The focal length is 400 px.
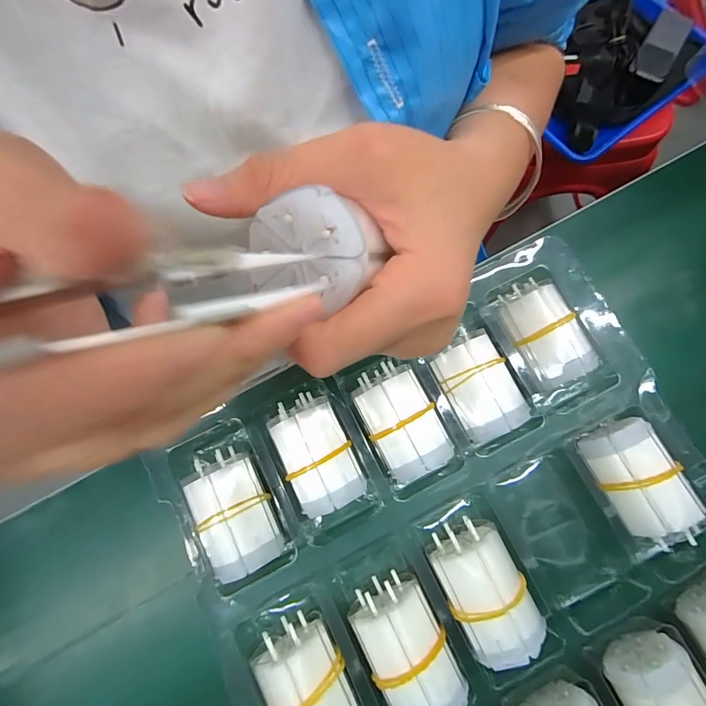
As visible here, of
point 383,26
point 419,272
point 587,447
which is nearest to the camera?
point 419,272

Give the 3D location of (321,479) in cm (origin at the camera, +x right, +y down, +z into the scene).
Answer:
(-1.7, 6.7, 21.2)

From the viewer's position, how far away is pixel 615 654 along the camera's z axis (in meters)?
0.209

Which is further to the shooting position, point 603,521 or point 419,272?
point 603,521

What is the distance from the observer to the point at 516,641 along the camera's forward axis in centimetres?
19.1

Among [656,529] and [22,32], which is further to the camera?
[656,529]

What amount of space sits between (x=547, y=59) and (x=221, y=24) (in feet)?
0.745

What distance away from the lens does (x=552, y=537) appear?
240mm

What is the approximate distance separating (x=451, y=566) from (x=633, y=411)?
14.0cm

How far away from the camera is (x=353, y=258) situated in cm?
11.5

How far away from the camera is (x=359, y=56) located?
14.9 cm

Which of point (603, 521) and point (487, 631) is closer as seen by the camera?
point (487, 631)

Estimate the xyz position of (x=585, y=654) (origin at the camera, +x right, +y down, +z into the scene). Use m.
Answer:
(0.128, 0.166, 0.219)

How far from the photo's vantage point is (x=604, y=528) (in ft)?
0.762

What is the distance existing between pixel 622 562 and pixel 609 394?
0.097 meters

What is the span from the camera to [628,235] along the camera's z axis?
0.374m

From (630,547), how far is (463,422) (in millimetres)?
121

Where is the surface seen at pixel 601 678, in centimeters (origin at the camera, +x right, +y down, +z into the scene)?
(13.0, 17.0, 20.8)

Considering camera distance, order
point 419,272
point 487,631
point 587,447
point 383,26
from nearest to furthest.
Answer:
point 419,272 < point 383,26 < point 487,631 < point 587,447

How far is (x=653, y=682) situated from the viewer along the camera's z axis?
19.0cm

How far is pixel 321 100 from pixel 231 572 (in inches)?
8.86

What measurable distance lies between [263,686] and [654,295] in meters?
0.410

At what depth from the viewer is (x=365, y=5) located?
0.140 meters
